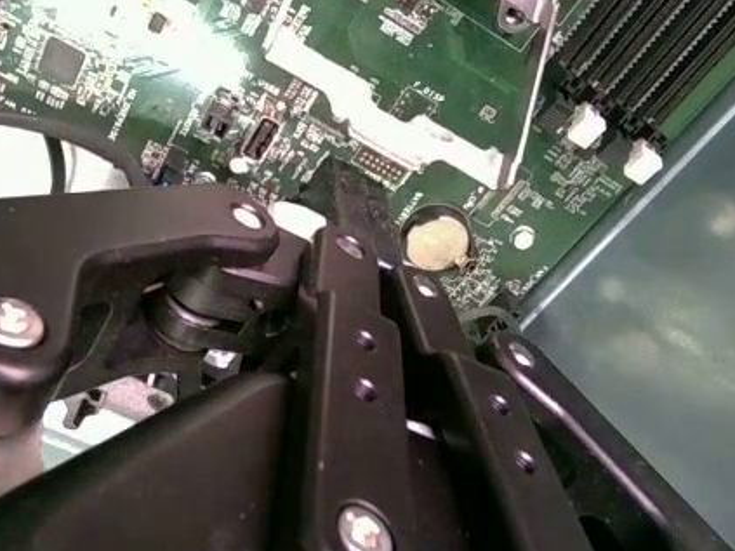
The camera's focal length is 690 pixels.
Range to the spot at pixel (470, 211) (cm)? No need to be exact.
~22 centimetres.
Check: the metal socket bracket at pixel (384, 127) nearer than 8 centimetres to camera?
No.
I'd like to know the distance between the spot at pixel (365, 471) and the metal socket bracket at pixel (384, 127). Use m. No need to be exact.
~0.14 metres.
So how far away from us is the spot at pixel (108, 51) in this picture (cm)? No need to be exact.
~18 centimetres.
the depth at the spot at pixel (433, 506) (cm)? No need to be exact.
~9 centimetres.
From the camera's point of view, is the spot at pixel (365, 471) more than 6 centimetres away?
Yes.
